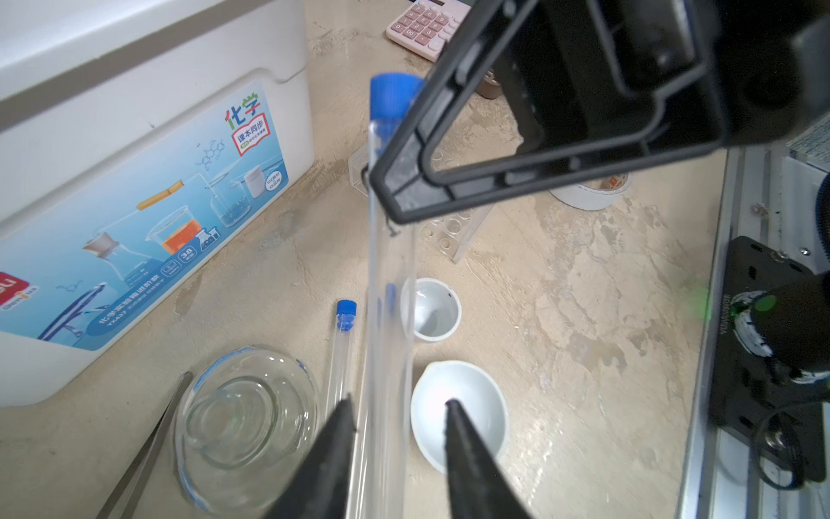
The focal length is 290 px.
**Question:** I need to know whether the blue lid at (393, 87) is less than 20 cm from the hand's fingertips.
**Answer:** yep

**Question:** Estimate how far the small white cup at (454, 379) sits to the left or right of the gripper tips. Give it in centimetres. Round it. Reply in plain English.
**Answer:** Best guess: 4 cm right.

**Question:** How far across, left or right, is the test tube at (347, 307) from the jaws (centimetres)? Round it. Reply in plain English.
**Answer:** Estimate: 4 cm left.

**Question:** i need the depth for the test tube at (347, 307)
Give it in centimetres. Round it. Reply in plain English.
**Answer:** About 23 cm from the camera.

